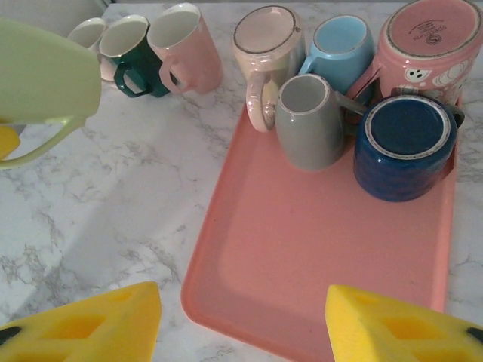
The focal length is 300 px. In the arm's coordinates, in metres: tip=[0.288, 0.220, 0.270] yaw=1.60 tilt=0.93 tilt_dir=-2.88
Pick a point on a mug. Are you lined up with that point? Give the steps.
Mug: at (45, 68)
Going straight down, the gripper lands at: (317, 320)
Error right in the picture ≈ -0.169 m
Error up in the picture ≈ 0.177 m
Picture right, in the arm's axes = (cos(yaw), sin(yaw)) = (cos(1.60), sin(1.60)) = (-0.029, 1.000)
Picture up, in the arm's axes = (-sin(yaw), cos(yaw)) = (-1.000, -0.029)
Move = error right × picture right + error up × picture up = -0.169 × (-0.029, 1.000) + 0.177 × (-1.000, -0.029) = (-0.172, -0.174) m
Target = tip + move = (0.288, 0.220) + (-0.172, -0.174) = (0.116, 0.046) m
Distance to move = √((-0.172)² + (-0.174)²) = 0.245 m
Lined up (within 0.02 m)? 0.245 ≥ 0.02, so no
